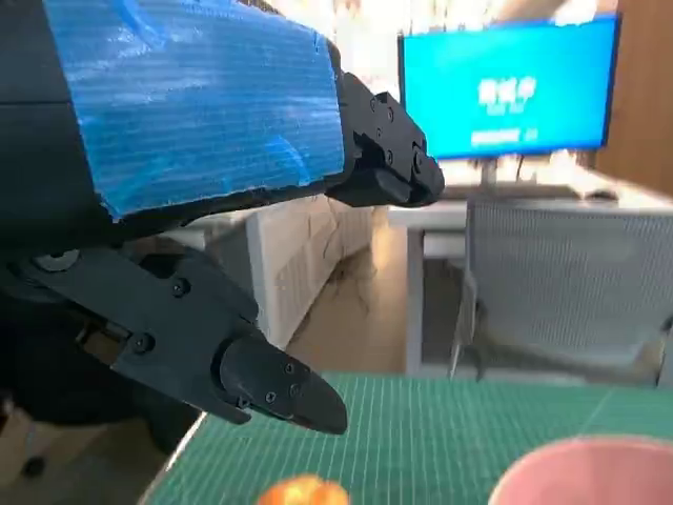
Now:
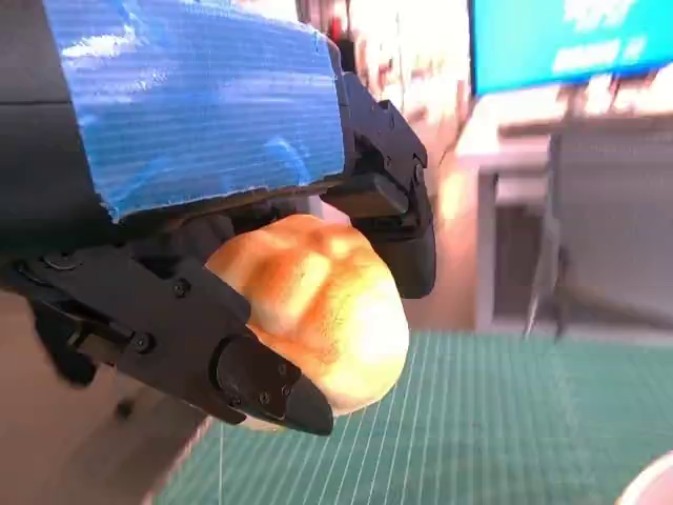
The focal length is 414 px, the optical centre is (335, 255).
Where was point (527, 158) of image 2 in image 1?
[449, 217]
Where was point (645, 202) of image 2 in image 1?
[543, 261]
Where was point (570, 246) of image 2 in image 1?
[485, 298]
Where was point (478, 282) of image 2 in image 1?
[408, 328]
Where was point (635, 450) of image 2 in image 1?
hidden
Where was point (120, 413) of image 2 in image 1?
[27, 473]
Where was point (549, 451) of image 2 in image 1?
[461, 470]
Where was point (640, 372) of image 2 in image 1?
[531, 405]
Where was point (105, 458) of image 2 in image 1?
out of view
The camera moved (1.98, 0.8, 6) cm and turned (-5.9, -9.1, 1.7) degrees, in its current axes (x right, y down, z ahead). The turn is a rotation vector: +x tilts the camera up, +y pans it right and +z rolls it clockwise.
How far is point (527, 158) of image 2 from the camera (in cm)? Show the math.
Same point in image 1: (449, 217)
Lens distortion: small
Without the rotation = (449, 217) rotated by (5.9, 9.1, -1.7) degrees = (524, 165)
Shift in y = 165 − 158 = 7 px, too small to triangulate
Estimated depth ≈ 96.8 cm
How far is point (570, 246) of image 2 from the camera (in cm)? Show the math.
Same point in image 1: (485, 298)
Lens distortion: small
Without the rotation = (485, 298) rotated by (5.9, 9.1, -1.7) degrees = (564, 251)
Shift in x = 564 − 570 = -6 px, too small to triangulate
Estimated depth ≈ 90.8 cm
